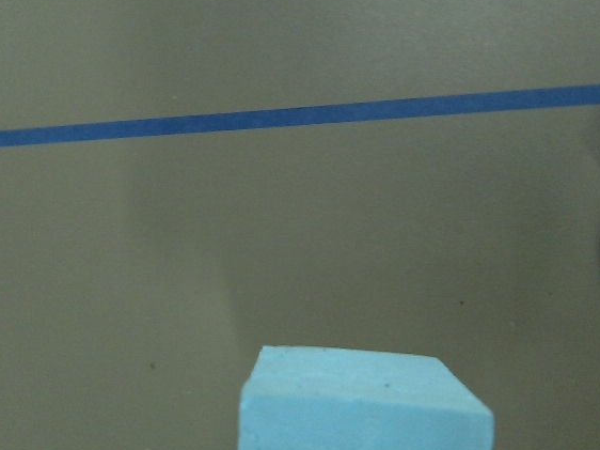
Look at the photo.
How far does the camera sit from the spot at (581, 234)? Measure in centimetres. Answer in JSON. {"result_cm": 25.5}
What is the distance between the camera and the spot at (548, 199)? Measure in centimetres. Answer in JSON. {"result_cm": 25.8}
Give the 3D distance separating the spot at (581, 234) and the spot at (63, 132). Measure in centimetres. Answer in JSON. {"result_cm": 29.9}
